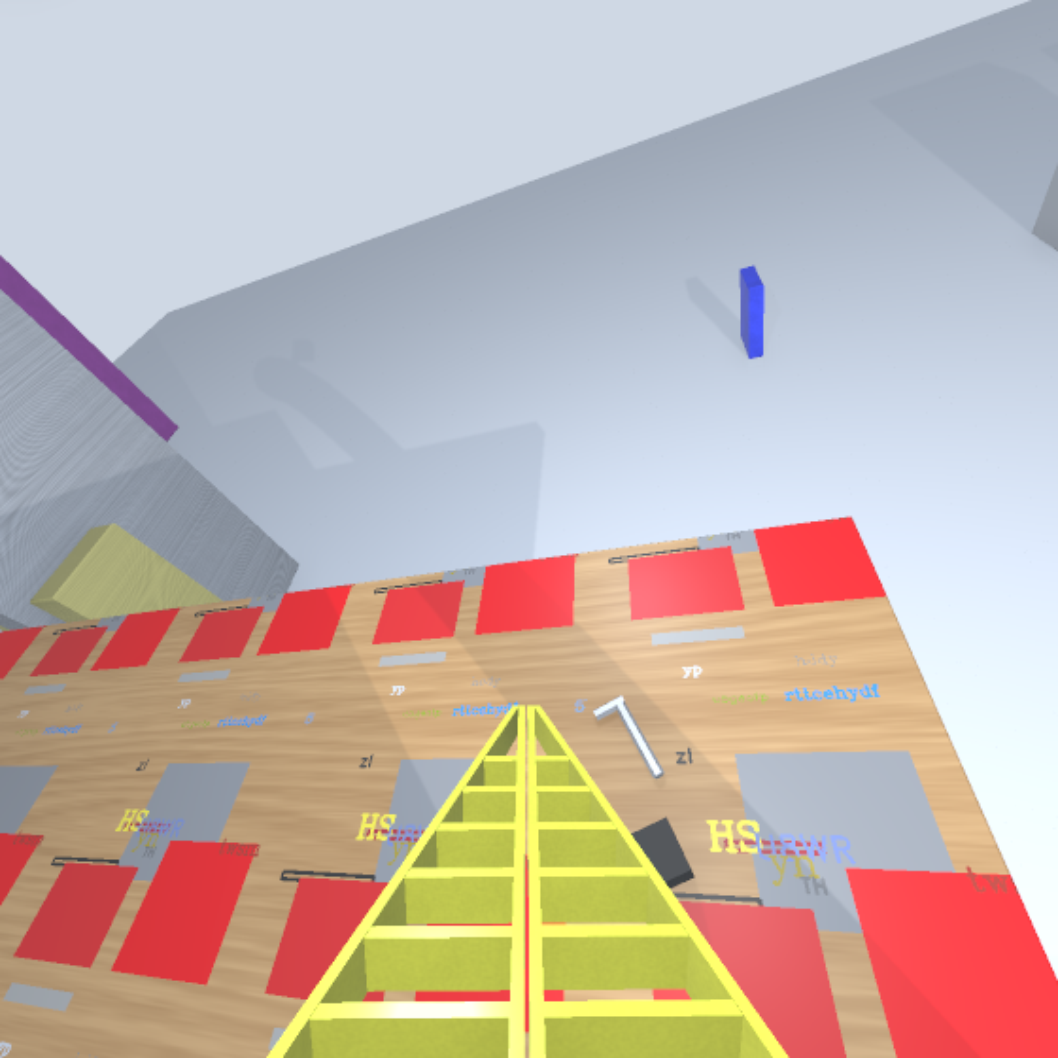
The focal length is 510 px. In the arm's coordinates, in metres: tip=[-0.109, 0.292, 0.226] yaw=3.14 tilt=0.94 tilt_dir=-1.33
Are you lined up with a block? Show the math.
Block: pixel (664, 853)
Going straight down, the gripper lands at: (655, 868)
Gap right in the image ≈ 0.007 m
Gap up in the image ≈ 0.008 m
Image right, in the arm's axes = (cos(yaw), sin(yaw)) = (cos(3.14), sin(3.14)) = (-1.000, 0.002)
Image up, in the arm's axes = (-sin(yaw), cos(yaw)) = (-0.002, -1.000)
Move = gap right · image right + gap up · image up = 0.007 · (-1.000, 0.002) + 0.008 · (-0.002, -1.000) = (-0.007, -0.008) m
Target = tip + move = (-0.109, 0.292) + (-0.007, -0.008) = (-0.116, 0.284) m
Distance to move = √((-0.007)² + (-0.008)²) = 0.011 m
Lined up (within 0.02 m)? 0.011 < 0.02, so yes
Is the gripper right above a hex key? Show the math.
Hex key: pixel (633, 733)
Going straight down, the gripper lands at: (655, 868)
Gap right in the image ≈ -0.004 m
Gap up in the image ≈ 0.094 m
Image right, in the arm's axes = (cos(yaw), sin(yaw)) = (cos(3.14), sin(3.14)) = (-1.000, 0.002)
Image up, in the arm's axes = (-sin(yaw), cos(yaw)) = (-0.002, -1.000)
Move = gap right · image right + gap up · image up = -0.004 · (-1.000, 0.002) + 0.094 · (-0.002, -1.000) = (0.004, -0.094) m
Target = tip + move = (-0.109, 0.292) + (0.004, -0.094) = (-0.105, 0.198) m
Distance to move = √(0.004² + (-0.094)²) = 0.094 m
Lined up (within 0.02 m)? 0.094 ≥ 0.02, so no
